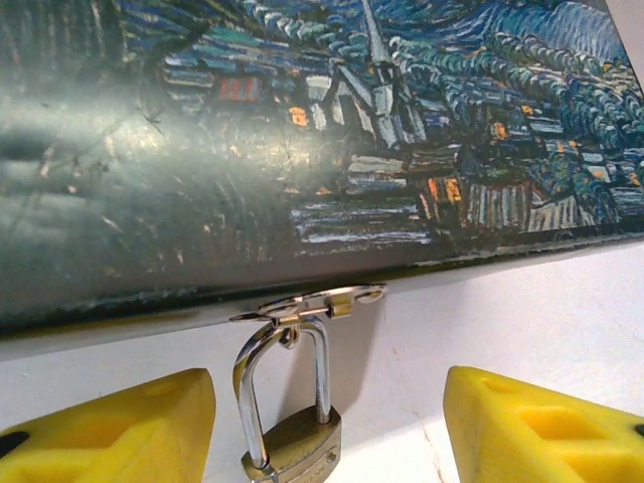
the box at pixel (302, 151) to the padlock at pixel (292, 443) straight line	8 centimeters.
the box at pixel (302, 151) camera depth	6 centimeters.
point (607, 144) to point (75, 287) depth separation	6 centimeters.
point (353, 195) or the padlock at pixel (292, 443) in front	Point (353, 195).
